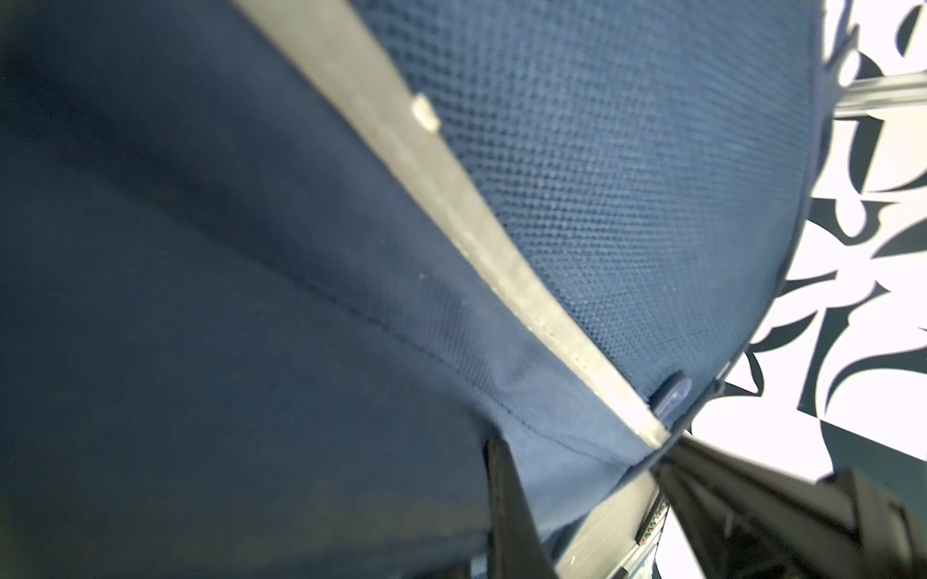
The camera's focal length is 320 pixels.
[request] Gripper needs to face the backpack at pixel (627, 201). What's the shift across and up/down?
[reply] 3 cm to the right and 7 cm up.
